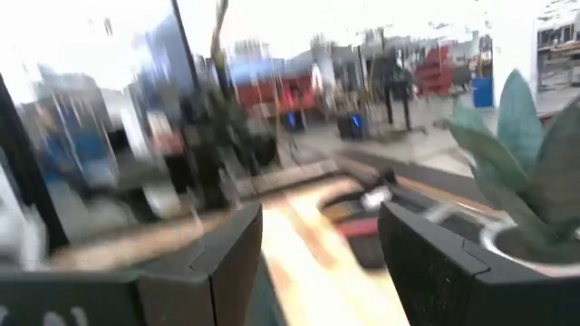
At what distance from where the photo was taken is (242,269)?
0.266ft

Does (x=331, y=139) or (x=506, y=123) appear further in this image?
(x=331, y=139)

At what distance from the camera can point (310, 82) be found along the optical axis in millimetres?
5086

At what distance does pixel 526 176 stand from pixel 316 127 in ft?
16.693

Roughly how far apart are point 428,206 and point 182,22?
925 mm

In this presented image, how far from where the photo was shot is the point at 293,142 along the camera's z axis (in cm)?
542.1

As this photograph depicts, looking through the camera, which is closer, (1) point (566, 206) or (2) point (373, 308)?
(1) point (566, 206)

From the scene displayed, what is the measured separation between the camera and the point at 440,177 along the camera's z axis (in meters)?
3.022

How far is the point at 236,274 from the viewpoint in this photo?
0.249 feet

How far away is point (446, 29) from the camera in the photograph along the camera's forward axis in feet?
14.953

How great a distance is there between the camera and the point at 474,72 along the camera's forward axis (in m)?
4.649

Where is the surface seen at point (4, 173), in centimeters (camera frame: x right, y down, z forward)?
(-59.5, 1.7, 60.4)

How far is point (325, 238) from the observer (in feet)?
1.717

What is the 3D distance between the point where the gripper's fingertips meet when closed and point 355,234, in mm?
409

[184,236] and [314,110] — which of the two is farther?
[314,110]

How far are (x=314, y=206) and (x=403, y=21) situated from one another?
4908 mm

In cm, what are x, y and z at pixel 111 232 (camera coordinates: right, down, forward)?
(-44.7, 16.6, 72.2)

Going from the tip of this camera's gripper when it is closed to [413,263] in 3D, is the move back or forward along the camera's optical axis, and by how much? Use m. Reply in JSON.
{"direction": "back", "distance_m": 0.029}

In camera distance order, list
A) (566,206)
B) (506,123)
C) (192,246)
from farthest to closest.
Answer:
(506,123)
(566,206)
(192,246)

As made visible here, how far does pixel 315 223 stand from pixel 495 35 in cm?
515.5

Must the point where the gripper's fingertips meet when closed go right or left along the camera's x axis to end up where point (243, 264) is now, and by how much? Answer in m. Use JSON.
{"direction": "left", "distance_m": 0.024}

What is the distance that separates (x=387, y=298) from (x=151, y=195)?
82.5 cm

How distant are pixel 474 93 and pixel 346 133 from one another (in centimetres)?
212.7

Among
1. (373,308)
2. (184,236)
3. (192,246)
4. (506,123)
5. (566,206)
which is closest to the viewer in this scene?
(192,246)

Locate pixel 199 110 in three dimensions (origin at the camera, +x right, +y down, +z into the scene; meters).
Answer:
(-0.195, -0.114, 0.618)

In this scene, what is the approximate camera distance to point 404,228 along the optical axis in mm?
84

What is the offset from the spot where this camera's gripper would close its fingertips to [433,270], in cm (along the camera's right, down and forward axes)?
(2.4, 0.7, -3.8)
